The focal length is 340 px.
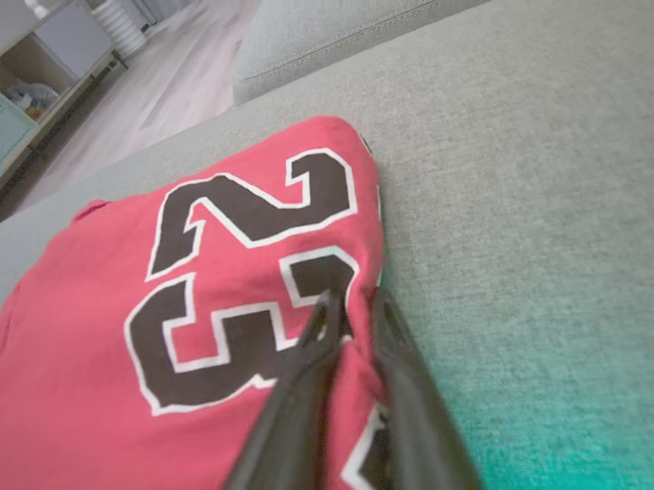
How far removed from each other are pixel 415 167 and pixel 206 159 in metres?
0.15

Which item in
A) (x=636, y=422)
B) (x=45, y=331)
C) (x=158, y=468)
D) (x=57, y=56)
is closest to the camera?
(x=636, y=422)

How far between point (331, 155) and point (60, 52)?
9.296ft

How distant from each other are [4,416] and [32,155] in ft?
8.80

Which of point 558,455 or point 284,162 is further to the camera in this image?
point 284,162

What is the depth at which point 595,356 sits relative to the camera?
76 millimetres

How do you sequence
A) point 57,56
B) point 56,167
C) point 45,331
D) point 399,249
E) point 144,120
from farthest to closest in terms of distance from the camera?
point 57,56 > point 56,167 > point 144,120 > point 45,331 > point 399,249

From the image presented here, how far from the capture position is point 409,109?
16.9cm

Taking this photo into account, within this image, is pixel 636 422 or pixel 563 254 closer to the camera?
pixel 636 422

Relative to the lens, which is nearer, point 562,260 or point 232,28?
point 562,260

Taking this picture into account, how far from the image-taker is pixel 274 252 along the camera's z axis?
0.326 ft

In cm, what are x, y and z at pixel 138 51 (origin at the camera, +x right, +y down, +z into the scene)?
(-148.6, -153.0, 283.2)

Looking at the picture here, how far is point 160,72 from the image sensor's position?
211.0 cm

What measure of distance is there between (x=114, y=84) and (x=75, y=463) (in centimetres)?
302.7

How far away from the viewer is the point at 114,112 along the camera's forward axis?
6.668 ft

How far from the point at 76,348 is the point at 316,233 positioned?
0.10 m

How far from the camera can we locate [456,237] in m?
0.11

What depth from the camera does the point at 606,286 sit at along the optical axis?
84mm

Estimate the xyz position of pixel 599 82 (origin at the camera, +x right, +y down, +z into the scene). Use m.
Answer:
(0.109, -0.065, 0.128)

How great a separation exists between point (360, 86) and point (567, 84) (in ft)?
0.37

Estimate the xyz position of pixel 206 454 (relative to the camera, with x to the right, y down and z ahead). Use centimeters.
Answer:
(-3.2, 5.6, 8.7)

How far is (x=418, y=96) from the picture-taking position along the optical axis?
17.4 centimetres

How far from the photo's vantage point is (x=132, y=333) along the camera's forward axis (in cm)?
10.8
